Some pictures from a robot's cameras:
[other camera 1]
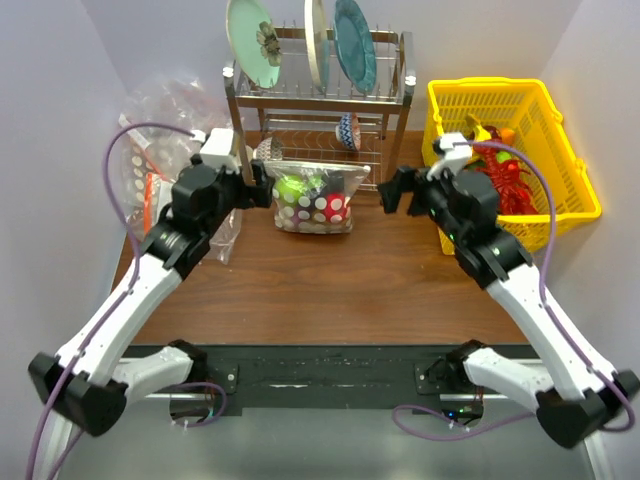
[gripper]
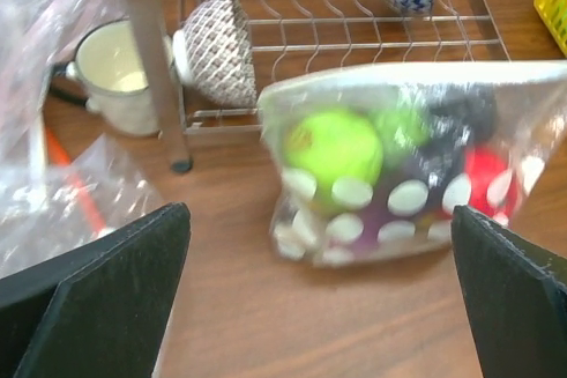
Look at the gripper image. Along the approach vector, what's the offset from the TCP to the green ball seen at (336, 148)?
Around 11.8 centimeters.

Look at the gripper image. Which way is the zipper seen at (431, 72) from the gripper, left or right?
Right.

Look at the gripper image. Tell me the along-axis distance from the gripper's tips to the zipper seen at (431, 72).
Around 15.4 centimeters.

